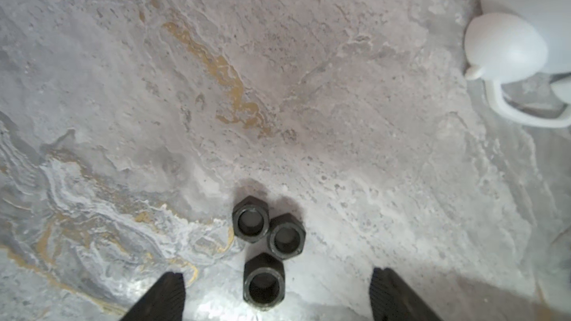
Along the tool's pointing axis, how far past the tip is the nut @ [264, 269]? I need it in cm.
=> 2.4
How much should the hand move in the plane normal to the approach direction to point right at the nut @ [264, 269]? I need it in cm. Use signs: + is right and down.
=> -0.6, 2.8
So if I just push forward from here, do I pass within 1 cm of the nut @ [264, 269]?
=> no
